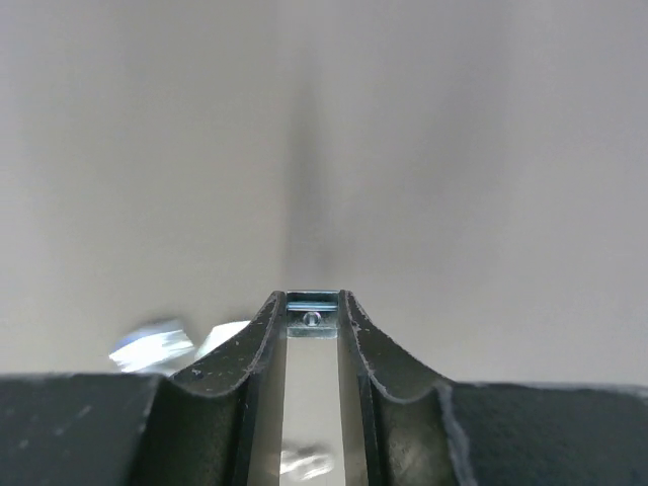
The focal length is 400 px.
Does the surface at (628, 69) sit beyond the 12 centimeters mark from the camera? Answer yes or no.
yes

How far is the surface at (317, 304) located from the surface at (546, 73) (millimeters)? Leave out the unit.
133

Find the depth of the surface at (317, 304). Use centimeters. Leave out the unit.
13.0

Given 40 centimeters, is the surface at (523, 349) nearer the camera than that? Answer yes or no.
yes

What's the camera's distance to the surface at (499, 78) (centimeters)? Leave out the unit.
16.1

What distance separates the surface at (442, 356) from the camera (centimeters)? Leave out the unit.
19.5

